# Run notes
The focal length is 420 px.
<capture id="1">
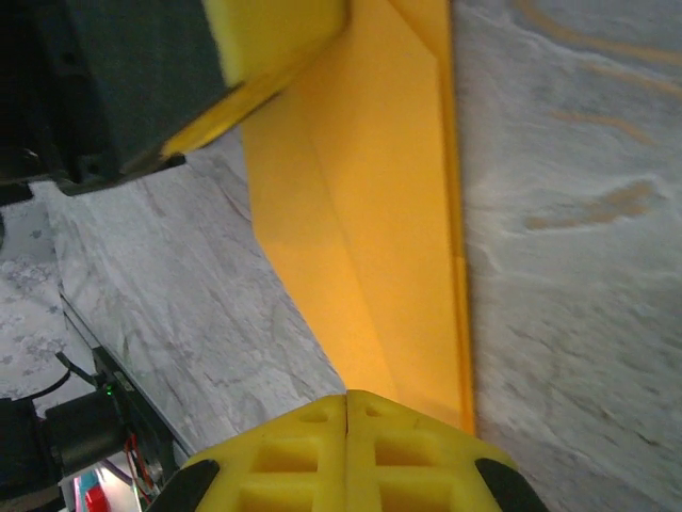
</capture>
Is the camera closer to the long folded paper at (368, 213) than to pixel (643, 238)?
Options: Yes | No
No
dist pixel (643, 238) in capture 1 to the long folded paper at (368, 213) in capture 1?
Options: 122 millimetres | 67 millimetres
67 millimetres
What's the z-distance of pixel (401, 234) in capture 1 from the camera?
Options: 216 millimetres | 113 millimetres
113 millimetres
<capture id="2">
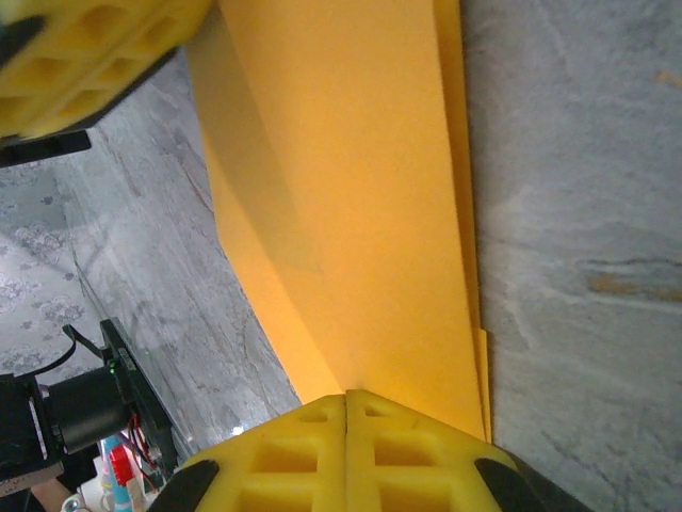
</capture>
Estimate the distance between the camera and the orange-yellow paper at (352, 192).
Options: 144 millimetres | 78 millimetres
78 millimetres
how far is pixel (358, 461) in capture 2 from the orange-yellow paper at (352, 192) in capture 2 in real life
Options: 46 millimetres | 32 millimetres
46 millimetres
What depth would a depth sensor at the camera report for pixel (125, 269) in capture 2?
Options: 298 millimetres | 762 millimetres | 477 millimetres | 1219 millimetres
298 millimetres
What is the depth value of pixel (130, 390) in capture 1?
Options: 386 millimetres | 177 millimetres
386 millimetres
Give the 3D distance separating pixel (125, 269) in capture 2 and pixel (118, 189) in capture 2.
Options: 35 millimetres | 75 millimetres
75 millimetres
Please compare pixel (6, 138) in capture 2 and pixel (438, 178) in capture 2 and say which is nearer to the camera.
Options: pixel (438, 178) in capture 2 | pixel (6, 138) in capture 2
pixel (438, 178) in capture 2
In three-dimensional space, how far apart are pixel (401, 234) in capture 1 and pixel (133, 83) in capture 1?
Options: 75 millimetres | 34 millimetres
75 millimetres
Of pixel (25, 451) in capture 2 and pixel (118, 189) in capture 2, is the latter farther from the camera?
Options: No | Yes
No
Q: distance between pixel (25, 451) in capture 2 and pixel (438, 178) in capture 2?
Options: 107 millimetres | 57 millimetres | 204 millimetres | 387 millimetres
387 millimetres
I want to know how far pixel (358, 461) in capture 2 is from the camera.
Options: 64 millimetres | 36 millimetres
64 millimetres
